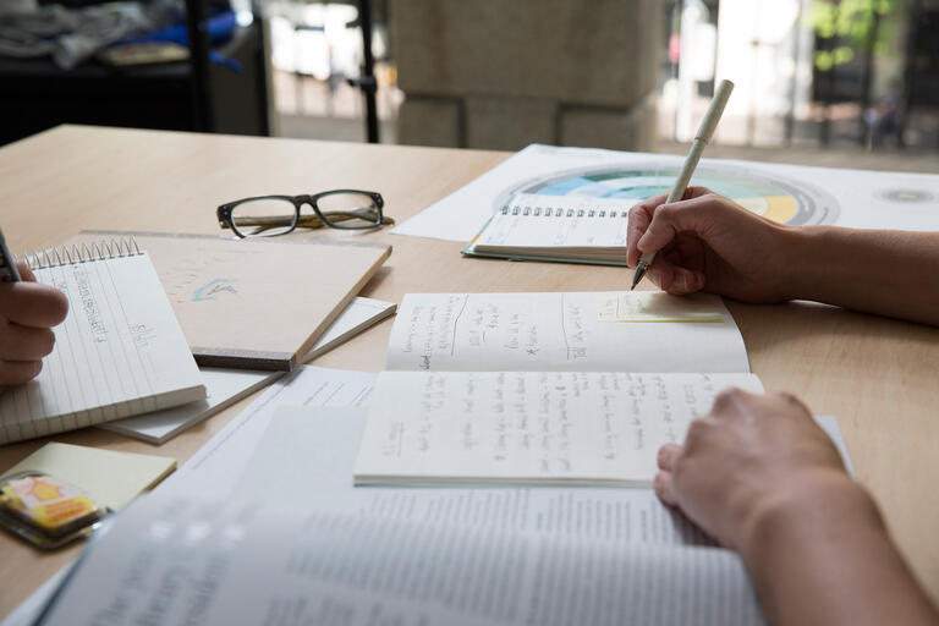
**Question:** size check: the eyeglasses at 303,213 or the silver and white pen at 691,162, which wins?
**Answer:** silver and white pen

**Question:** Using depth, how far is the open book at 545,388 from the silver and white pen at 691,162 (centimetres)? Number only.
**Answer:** 24.0

